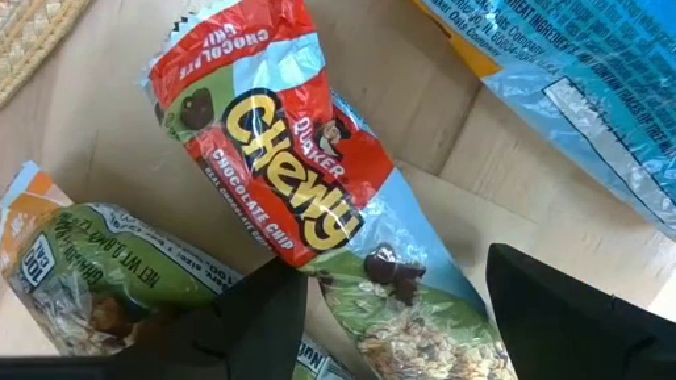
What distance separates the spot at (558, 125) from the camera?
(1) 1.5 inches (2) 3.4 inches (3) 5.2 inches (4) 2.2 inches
2
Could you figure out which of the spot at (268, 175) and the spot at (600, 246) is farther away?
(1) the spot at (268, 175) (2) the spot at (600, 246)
2
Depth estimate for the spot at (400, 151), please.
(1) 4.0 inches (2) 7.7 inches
1
